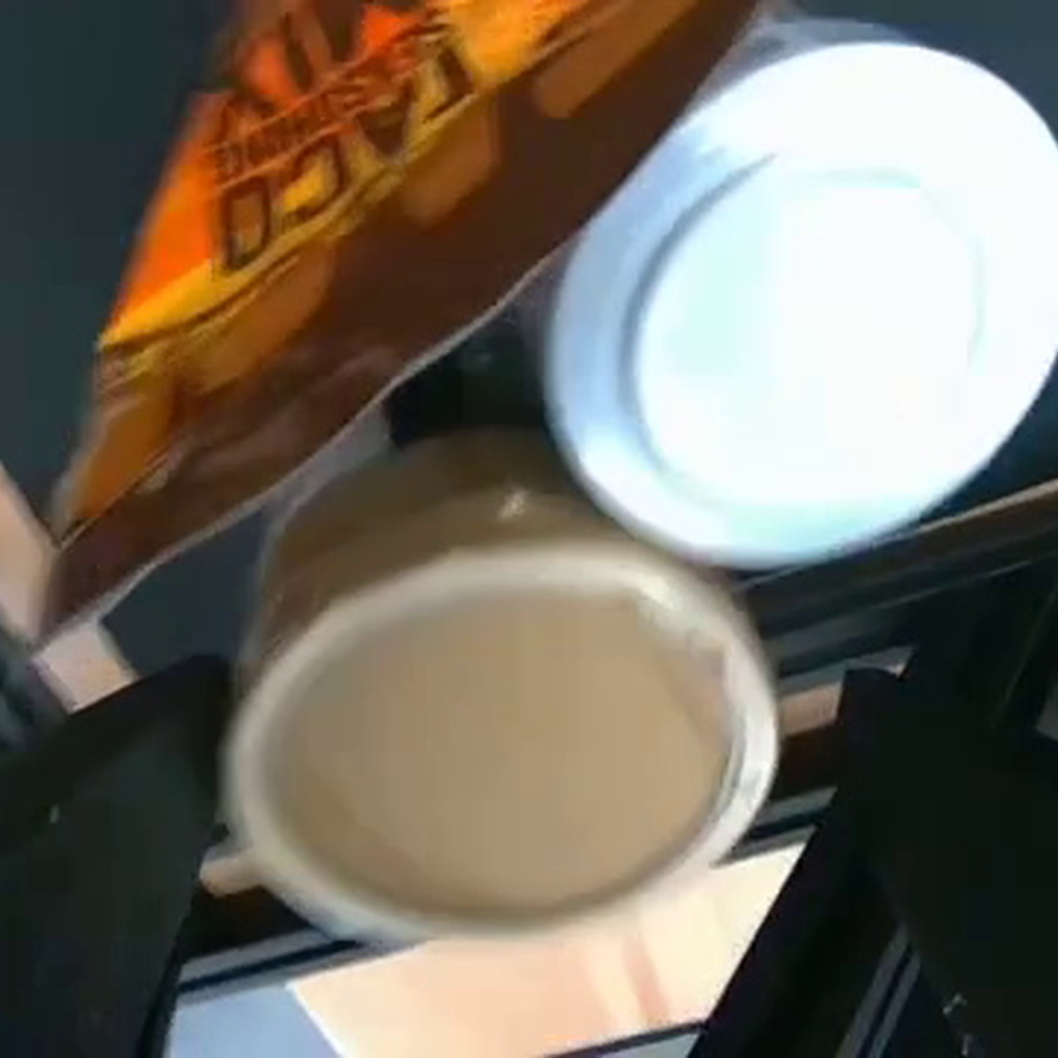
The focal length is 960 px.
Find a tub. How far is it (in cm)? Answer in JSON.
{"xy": [495, 733], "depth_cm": 10.7}
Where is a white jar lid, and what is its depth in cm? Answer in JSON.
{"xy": [821, 280], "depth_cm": 8.3}
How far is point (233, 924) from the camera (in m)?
0.274
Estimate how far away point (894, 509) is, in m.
0.100
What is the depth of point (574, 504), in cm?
9.8
